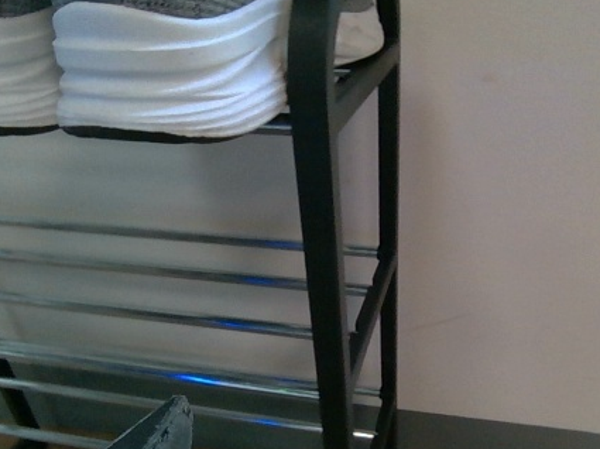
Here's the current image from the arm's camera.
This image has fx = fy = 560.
What depth would a depth sensor at the camera report for the sneakers at pixel (165,60) (m)? A rough figure will do.
=> Around 0.21 m.
Do you need to move left to be aligned with the sneakers at pixel (165,60)? Answer yes or no.
=> Yes.
State the up/down offset of the sneakers at pixel (165,60) from the gripper's pointing line in the gripper's own frame. Measure in m. A rough figure will do.
=> 0.04 m up.
